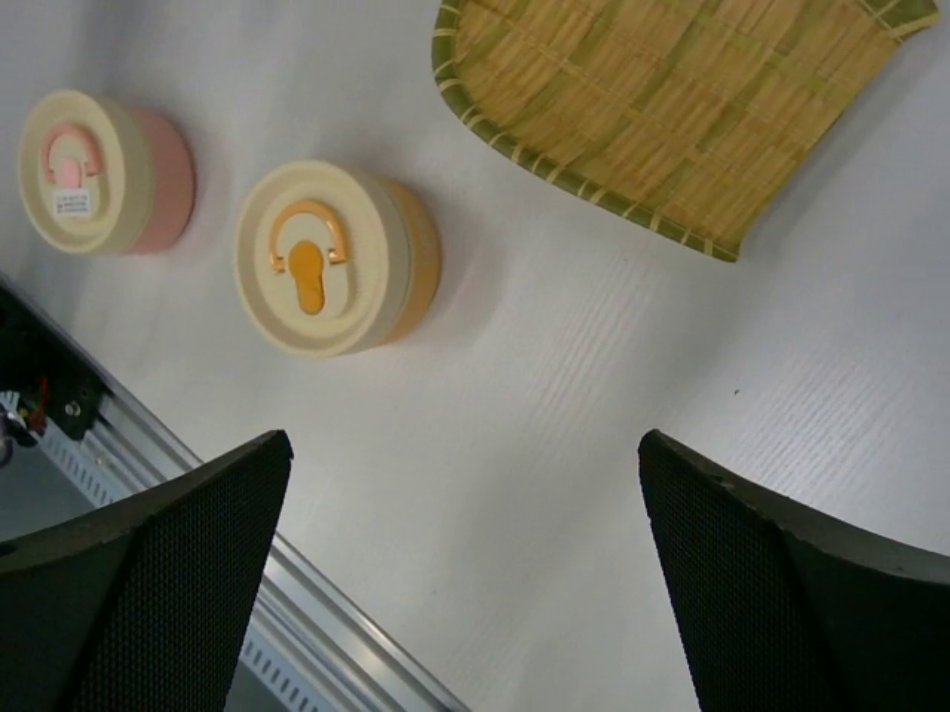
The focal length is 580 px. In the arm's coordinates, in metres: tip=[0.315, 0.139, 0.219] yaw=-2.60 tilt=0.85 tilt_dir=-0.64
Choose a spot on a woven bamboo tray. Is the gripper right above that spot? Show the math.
Woven bamboo tray: at (671, 111)
Where the gripper would land: (605, 360)
Error right in the image ≈ 0.034 m
Error up in the image ≈ 0.132 m
Image right, in the arm's axes = (cos(yaw), sin(yaw)) = (cos(-2.60), sin(-2.60)) = (-0.857, -0.516)
Image up, in the arm's axes = (-sin(yaw), cos(yaw)) = (0.516, -0.857)
Move = error right × image right + error up × image up = 0.034 × (-0.857, -0.516) + 0.132 × (0.516, -0.857) = (0.039, -0.131) m
Goal = tip + move = (0.315, 0.139) + (0.039, -0.131) = (0.354, 0.008) m
Distance to move = √(0.039² + (-0.131)²) = 0.137 m
Lined up (within 0.02 m)? 0.137 ≥ 0.02, so no
